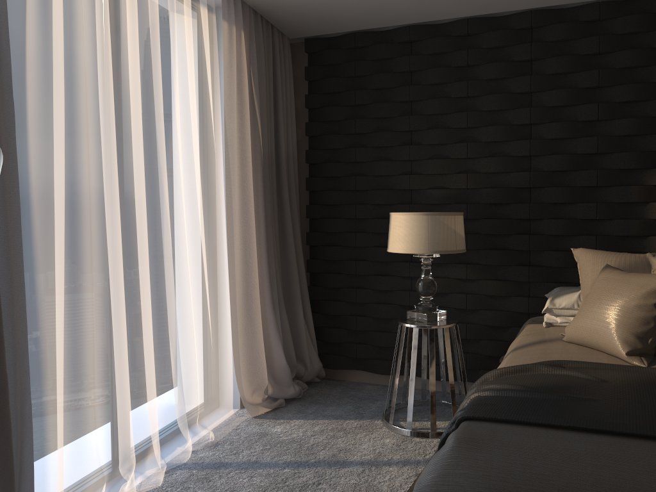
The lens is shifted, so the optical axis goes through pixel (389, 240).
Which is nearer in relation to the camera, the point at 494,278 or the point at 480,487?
the point at 480,487

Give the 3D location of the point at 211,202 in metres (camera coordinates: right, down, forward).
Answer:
(-0.98, -0.21, 3.09)

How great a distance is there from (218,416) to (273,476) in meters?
0.75

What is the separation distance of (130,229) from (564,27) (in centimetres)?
270

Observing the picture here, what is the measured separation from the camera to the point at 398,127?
3.85m

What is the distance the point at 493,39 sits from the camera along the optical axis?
11.7 feet

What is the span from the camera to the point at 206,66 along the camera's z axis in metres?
2.98

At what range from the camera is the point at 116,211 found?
226 cm

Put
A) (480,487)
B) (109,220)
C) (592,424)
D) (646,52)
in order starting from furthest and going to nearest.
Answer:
1. (646,52)
2. (109,220)
3. (592,424)
4. (480,487)

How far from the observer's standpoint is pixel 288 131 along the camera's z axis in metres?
4.03

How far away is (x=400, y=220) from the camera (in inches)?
124

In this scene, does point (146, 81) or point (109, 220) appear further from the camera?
point (146, 81)

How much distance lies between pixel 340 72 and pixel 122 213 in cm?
209

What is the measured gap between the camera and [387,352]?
3977 mm

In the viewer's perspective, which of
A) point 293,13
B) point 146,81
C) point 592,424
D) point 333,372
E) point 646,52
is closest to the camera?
point 592,424

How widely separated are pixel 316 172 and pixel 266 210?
0.63 metres

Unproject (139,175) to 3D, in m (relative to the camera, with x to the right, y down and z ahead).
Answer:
(-1.07, -0.28, 2.40)

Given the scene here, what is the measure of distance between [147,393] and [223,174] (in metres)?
1.50

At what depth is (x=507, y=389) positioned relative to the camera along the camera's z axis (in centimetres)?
202

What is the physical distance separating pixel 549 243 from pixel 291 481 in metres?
2.05

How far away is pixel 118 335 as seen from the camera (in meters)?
2.28

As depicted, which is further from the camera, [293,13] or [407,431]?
[293,13]

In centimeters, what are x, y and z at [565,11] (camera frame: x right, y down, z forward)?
(108, -141, 346)
